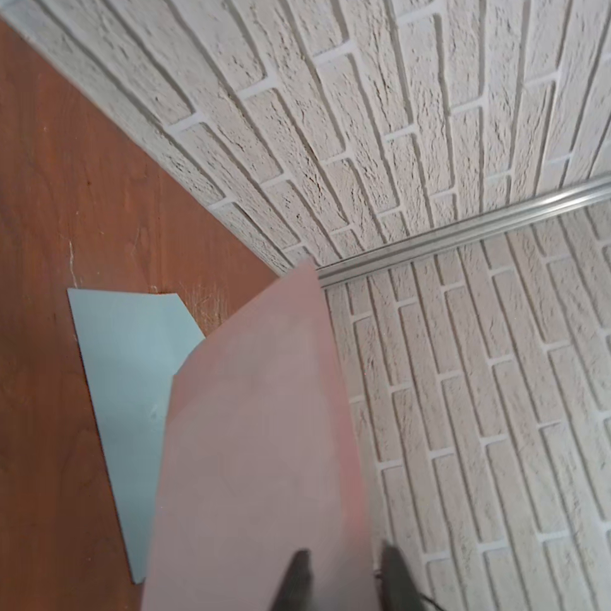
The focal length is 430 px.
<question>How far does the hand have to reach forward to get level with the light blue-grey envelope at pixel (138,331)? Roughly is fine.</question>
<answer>11 in</answer>
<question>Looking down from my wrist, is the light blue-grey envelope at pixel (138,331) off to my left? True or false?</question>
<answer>true</answer>
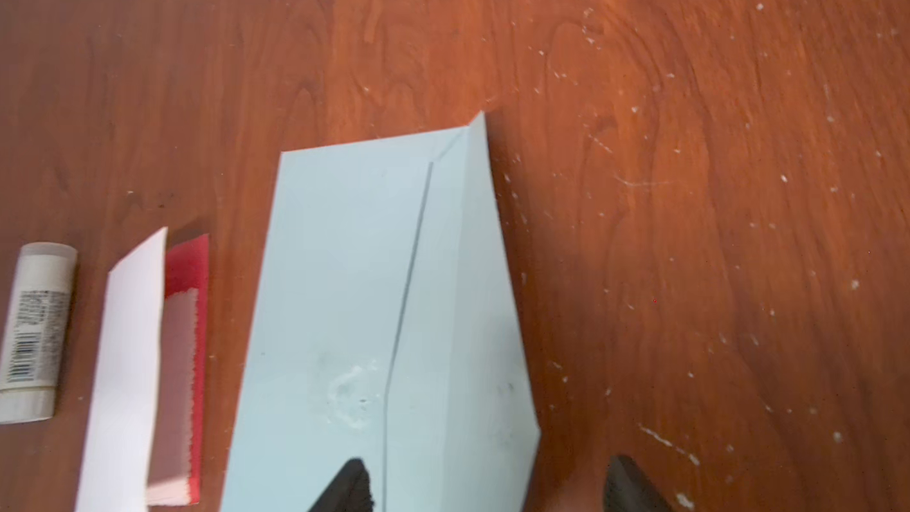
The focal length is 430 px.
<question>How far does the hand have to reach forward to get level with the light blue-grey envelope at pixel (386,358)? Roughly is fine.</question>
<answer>3 in</answer>
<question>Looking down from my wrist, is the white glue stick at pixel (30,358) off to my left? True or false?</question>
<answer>true</answer>
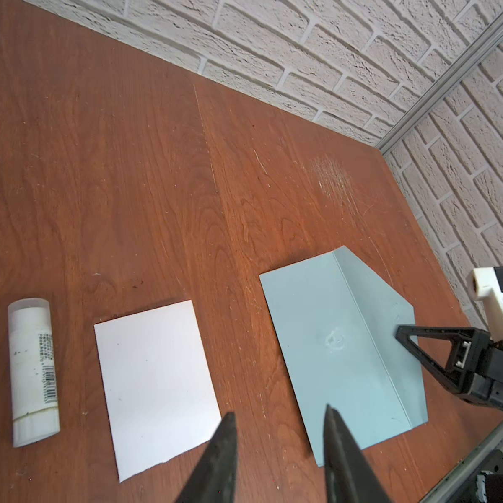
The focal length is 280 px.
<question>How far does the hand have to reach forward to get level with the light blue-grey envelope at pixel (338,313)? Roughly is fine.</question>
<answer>9 in</answer>
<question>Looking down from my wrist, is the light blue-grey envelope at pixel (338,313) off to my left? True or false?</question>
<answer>false</answer>
